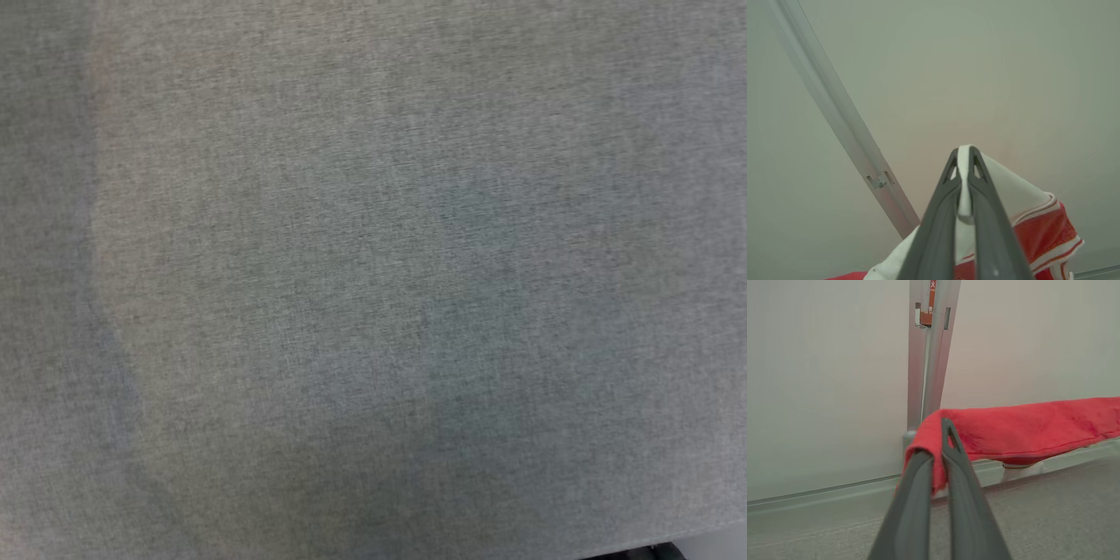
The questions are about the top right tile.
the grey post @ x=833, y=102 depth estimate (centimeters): 43.3
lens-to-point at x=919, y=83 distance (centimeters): 37.9
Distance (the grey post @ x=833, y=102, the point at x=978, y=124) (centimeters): 30.1
